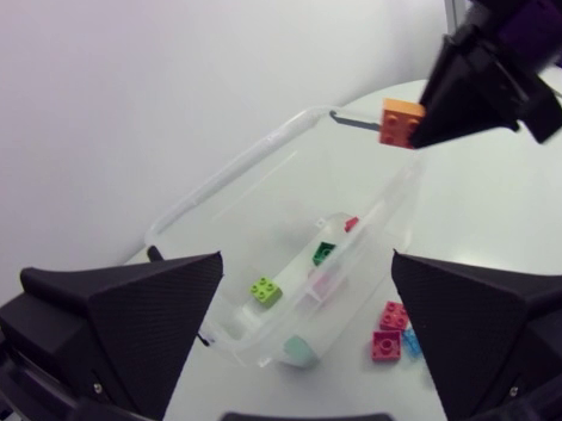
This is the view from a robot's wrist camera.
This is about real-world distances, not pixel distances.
distance from the spot at [452, 42] to the spot at [327, 192] is roughly 29.4 centimeters
The distance between the lens and the spot at [327, 192] is 41.4 centimeters.
From where the picture was taken, the spot at [452, 42] is about 14.2 centimeters away.
In camera coordinates, the spot at [480, 251] has a depth of 29.8 centimeters.
In this photo, of the spot at [283, 101] and the spot at [364, 136], the one closer to the camera is the spot at [364, 136].
